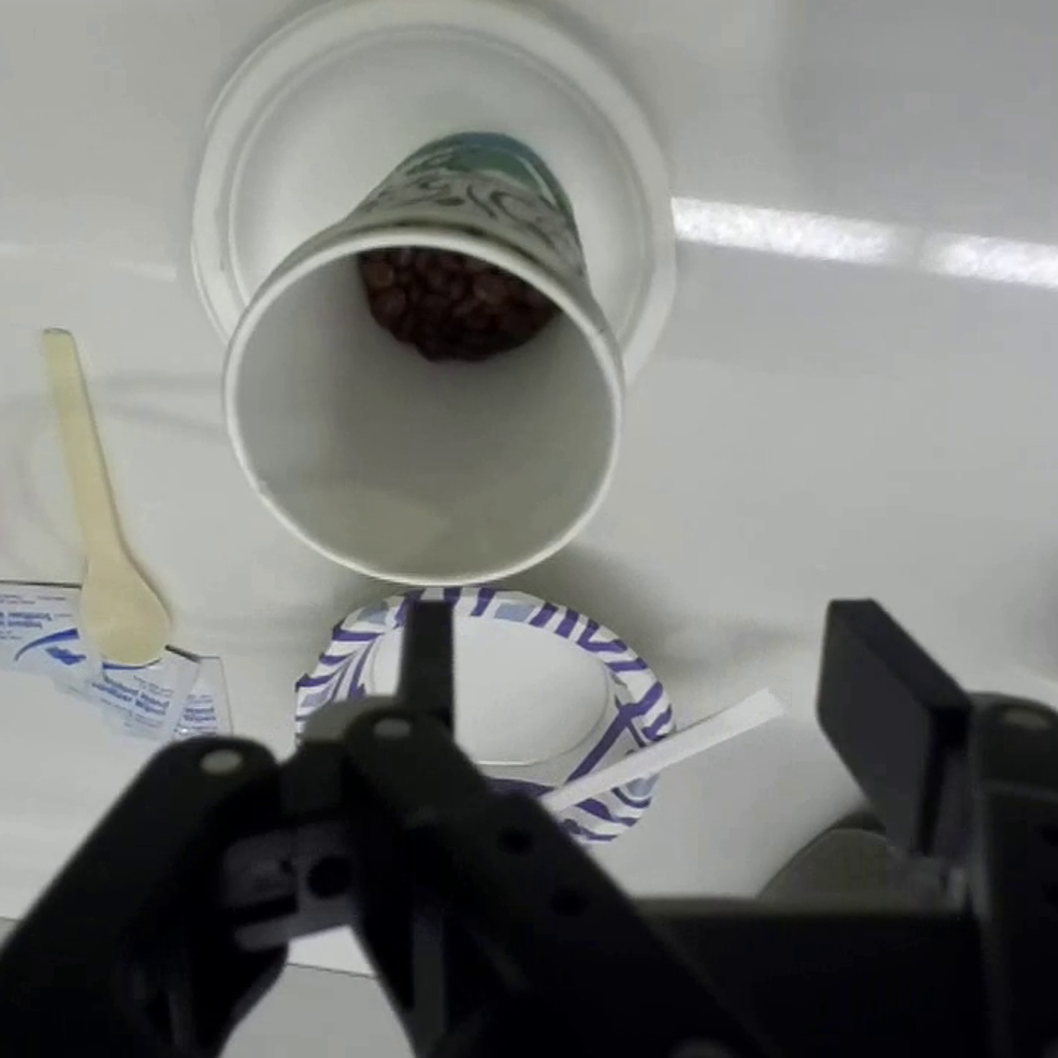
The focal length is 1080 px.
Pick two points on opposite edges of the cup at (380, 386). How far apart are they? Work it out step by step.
Physical size ≈ 8.8 cm
Edges: (230, 436), (603, 314)
Size in the image = sqrt((603 - 230)^2 + (436 - 314)^2) = 392 px
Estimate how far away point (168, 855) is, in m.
0.100
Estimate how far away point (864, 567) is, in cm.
39.2
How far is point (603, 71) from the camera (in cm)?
30.0
